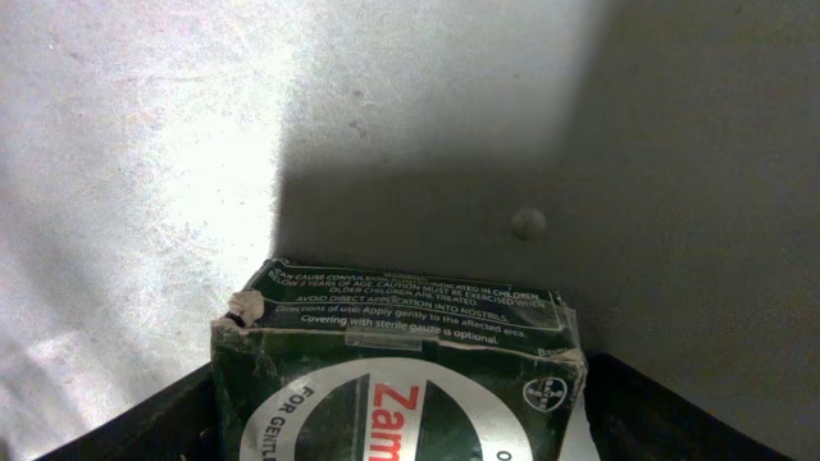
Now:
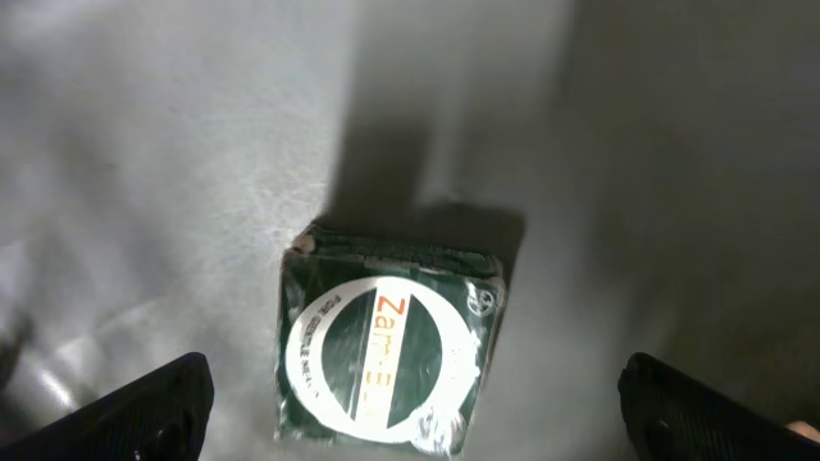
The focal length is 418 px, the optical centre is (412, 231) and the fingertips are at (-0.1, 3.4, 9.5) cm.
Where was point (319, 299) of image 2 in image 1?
[277, 393]
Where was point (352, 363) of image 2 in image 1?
out of view
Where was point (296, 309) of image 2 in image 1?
[237, 413]
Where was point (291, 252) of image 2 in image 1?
[224, 326]
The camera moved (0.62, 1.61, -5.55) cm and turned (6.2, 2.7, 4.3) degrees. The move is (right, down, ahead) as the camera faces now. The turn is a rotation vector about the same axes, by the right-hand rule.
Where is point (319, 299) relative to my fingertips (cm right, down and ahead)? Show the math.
In image 1: (277, 393)
Lens distortion: small
Corrected for the turn = (277, 393) rotated by (-6.2, -2.7, -4.3) degrees = (262, 462)
Shift in y = 462 − 299 = 163 px
Pixels from centre = 462 − 231 = 231 px
Depth = (focal length × move down − pixels from centre × move ahead) / shift = (418 × 1.61 − 231 × (-5.55)) / 163 = (672.98 − (-1282.05)) / 163 = 1955.03 / 163 = 12.0 cm
Right of the camera = (x − centre x) × depth / focal length = (319 − 412) × 12.0 / 418 = -2.7 cm
Down from the camera = (y − centre y) × depth / focal length = (299 − 231) × 12.0 / 418 = 2.0 cm
From the fingertips = (right, down, depth) − fingertips = (-2.7, 2.0, 12.0) − (-0.1, 3.4, 9.5) = (-2.6, -1.4, 2.5) cm
Between the fingers? no
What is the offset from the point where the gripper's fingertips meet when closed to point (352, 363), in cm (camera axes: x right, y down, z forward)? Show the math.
In image 1: out of view, so can't triangulate
Depth ≈ 11.9 cm
Right of the camera = (x − centre x) × depth / focal length = (352 − 412) × 11.9 / 418 = -1.7 cm
Down from the camera = (y − centre y) × depth / focal length = (363 − 231) × 11.9 / 418 = 3.8 cm
From the fingertips = (right, down, depth) − fingertips = (-1.7, 3.8, 11.9) − (-0.1, 3.4, 9.5) = (-1.6, 0.4, 2.4) cm
Between the fingers? no
